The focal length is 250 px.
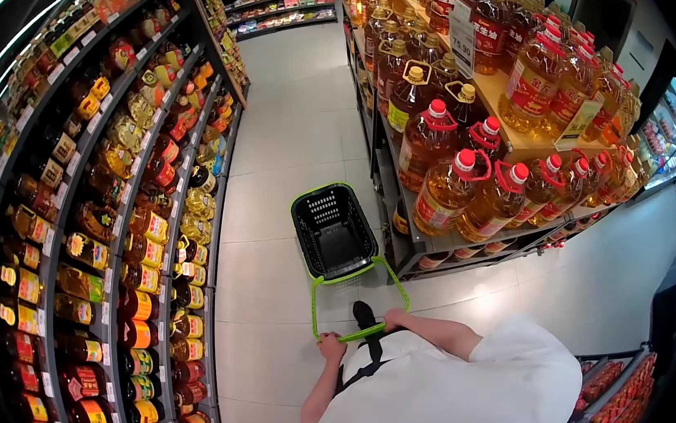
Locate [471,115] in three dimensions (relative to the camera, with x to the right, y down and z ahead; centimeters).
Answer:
(43.6, -30.3, 68.4)

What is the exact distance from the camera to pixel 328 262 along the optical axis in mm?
1672

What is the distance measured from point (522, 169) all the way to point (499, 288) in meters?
1.462

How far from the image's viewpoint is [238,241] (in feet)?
5.891

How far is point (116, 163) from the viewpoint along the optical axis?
0.890 metres

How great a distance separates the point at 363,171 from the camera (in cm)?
196.9

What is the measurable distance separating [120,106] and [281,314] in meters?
1.726

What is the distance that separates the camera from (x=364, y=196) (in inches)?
71.02

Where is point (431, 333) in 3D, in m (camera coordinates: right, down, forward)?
(0.221, 0.290, 0.511)

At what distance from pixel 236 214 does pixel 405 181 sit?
1475mm

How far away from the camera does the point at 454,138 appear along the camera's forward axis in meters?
0.654

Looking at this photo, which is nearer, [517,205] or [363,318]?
[517,205]

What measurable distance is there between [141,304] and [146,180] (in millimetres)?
692

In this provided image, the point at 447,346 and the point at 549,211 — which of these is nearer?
the point at 447,346

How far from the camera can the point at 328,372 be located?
57.7cm

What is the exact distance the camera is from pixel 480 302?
1518 millimetres

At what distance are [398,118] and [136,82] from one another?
1.434m

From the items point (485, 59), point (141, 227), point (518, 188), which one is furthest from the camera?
point (141, 227)

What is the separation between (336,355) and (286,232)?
4.224ft

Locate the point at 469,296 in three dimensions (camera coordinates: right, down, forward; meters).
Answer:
(0.951, 0.622, 1.551)

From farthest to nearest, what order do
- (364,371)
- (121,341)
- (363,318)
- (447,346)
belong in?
(363,318) → (121,341) → (364,371) → (447,346)

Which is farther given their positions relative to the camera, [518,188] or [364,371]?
[518,188]

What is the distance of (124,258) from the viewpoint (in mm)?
991
